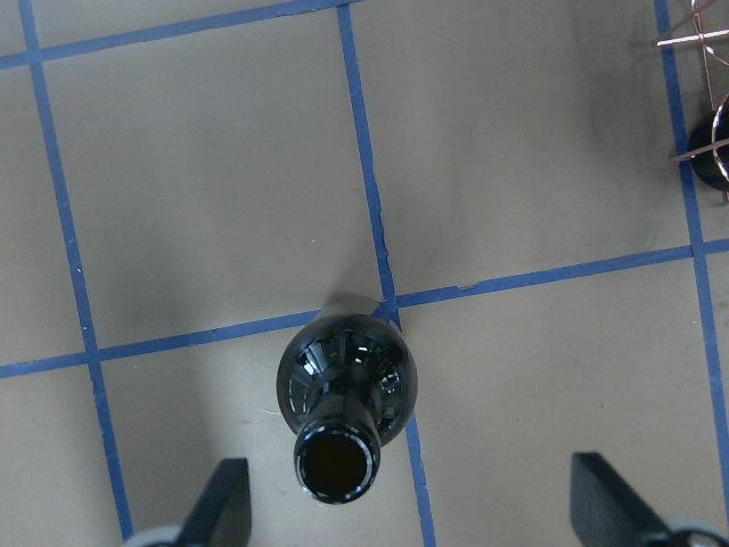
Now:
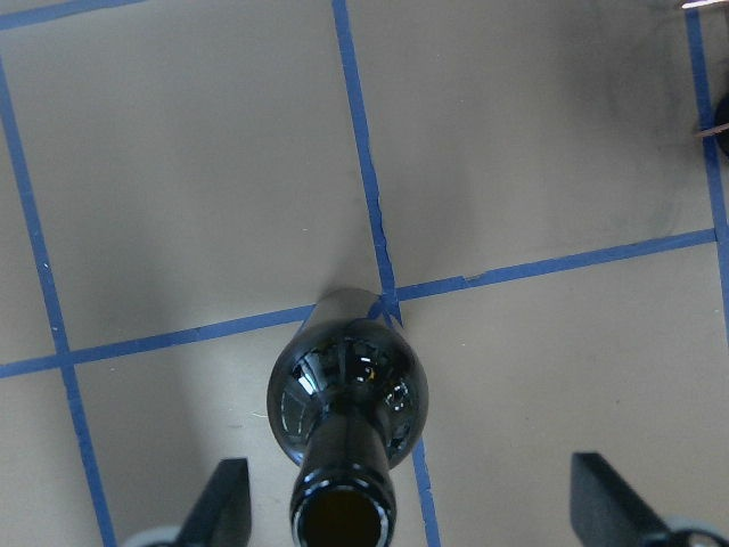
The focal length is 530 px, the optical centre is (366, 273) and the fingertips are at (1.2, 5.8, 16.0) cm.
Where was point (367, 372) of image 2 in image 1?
[363, 356]
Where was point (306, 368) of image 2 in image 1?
[310, 355]
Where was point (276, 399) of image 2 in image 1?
[284, 385]
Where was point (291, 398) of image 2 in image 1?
[297, 382]
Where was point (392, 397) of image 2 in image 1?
[385, 381]
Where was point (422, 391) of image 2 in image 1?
[411, 379]
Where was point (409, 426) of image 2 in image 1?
[399, 409]
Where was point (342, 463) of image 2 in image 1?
[337, 415]
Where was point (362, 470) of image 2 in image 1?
[353, 421]
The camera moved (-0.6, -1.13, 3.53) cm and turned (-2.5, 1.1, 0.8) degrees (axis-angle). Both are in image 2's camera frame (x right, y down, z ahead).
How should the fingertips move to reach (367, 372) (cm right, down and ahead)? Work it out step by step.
In image 1: (363, 356)
Lens distortion: small
With the camera's turn undone = (363, 356) rotated by (2.5, -1.1, -0.8) degrees = (354, 333)
Parallax in y = 333 - 372 = -39 px
Pixels from centre = 333 - 273 = 60 px
Depth = (focal length * move down - pixels from centre * move ahead) / parallax = (530 * (-1.13) - 60 * 3.53) / (-39) = (-598.9 - 211.8) / (-39) = -810.7 / (-39) = 20.8 cm
Right of the camera = (x - centre x) * depth / focal length = (367 - 366) * 20.8 / 530 = 0.0 cm
Down from the camera = (y - centre y) * depth / focal length = (372 - 273) * 20.8 / 530 = 3.9 cm
From the fingertips = (right, down, depth) - fingertips = (0.0, 3.9, 20.8) - (1.2, 5.8, 16.0) = (-1.2, -1.9, 4.8) cm
Between the fingers? no
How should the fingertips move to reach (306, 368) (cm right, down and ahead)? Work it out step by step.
In image 1: (310, 355)
Lens distortion: small
With the camera's turn undone = (310, 355) rotated by (2.5, -1.1, -0.8) degrees = (301, 332)
Parallax in y = 332 - 368 = -36 px
Pixels from centre = 332 - 273 = 59 px
Depth = (focal length * move down - pixels from centre * move ahead) / parallax = (530 * (-1.13) - 59 * 3.53) / (-36) = (-598.9 - 208.27) / (-36) = -807.17 / (-36) = 22.4 cm
Right of the camera = (x - centre x) * depth / focal length = (306 - 366) * 22.4 / 530 = -2.5 cm
Down from the camera = (y - centre y) * depth / focal length = (368 - 273) * 22.4 / 530 = 4.0 cm
From the fingertips = (right, down, depth) - fingertips = (-2.5, 4.0, 22.4) - (1.2, 5.8, 16.0) = (-3.7, -1.8, 6.4) cm
Between the fingers? no
